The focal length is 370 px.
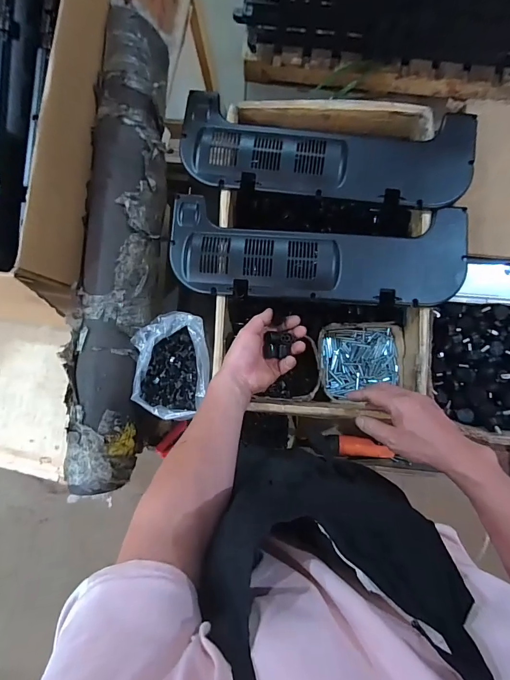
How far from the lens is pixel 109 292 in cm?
60.7

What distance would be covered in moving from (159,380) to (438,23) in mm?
1887

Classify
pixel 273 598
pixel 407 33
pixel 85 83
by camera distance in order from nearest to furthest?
pixel 273 598 < pixel 85 83 < pixel 407 33

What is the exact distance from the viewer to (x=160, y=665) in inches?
9.77

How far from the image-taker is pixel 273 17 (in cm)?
141.2

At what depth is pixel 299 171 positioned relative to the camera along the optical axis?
596 mm

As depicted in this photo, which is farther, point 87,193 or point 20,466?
point 20,466

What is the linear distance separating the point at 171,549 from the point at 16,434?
2.030 feet

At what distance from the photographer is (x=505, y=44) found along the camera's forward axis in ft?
4.442

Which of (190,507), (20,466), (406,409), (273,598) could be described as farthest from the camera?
(20,466)

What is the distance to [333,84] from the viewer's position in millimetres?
1422

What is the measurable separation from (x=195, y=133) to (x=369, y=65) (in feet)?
3.880

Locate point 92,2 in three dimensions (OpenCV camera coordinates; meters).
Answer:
(-0.262, -0.546, 0.596)

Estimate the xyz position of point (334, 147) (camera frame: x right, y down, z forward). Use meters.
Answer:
(0.129, -0.310, 0.595)

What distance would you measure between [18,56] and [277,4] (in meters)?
1.259

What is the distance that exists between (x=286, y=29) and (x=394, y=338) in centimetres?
140.4

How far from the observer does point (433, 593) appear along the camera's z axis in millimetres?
279

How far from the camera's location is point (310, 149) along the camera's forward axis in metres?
0.597

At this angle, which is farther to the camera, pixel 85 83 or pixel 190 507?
pixel 85 83

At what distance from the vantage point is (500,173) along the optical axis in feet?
2.115

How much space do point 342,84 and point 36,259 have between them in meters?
1.382

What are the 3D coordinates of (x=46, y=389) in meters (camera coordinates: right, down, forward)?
(-0.459, 0.109, 0.811)
